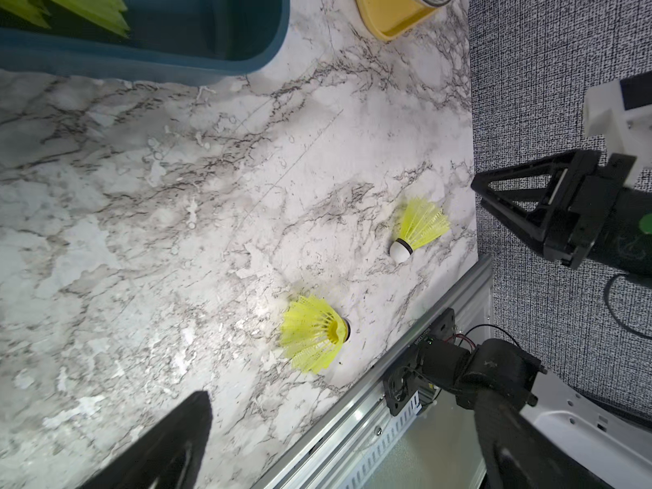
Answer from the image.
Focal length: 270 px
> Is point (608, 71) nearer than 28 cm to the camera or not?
no
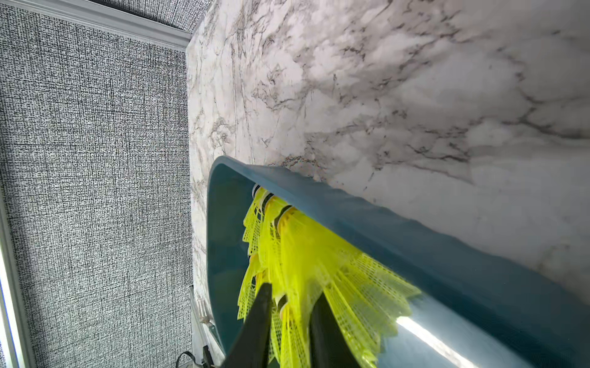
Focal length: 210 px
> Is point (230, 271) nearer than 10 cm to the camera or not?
no
